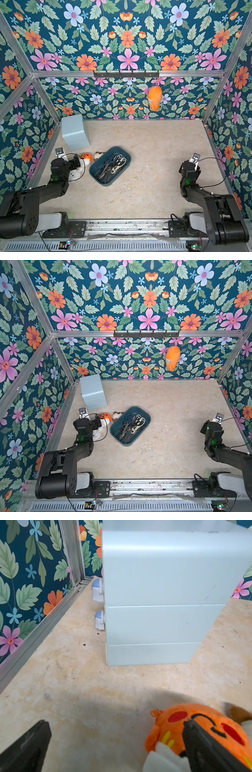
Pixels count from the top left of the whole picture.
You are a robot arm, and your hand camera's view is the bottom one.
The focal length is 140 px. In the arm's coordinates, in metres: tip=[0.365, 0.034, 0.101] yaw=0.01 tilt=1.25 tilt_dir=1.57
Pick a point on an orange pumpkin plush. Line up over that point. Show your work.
Orange pumpkin plush: at (208, 711)
Where the gripper would land: (116, 754)
Gap right in the image ≈ 0.091 m
Gap up in the image ≈ 0.024 m
Image right, in the arm's axes = (cos(yaw), sin(yaw)) = (cos(0.01), sin(0.01)) = (1.000, 0.010)
Image up, in the arm's axes = (-sin(yaw), cos(yaw)) = (-0.010, 1.000)
Move = gap right × image right + gap up × image up = 0.091 × (1.000, 0.010) + 0.024 × (-0.010, 1.000) = (0.091, 0.025) m
Target = tip + move = (0.365, 0.034) + (0.091, 0.025) = (0.456, 0.059) m
Distance to move = √(0.091² + 0.025²) = 0.094 m
Lined up before the move (within 0.02 m)? 0.094 ≥ 0.02, so no
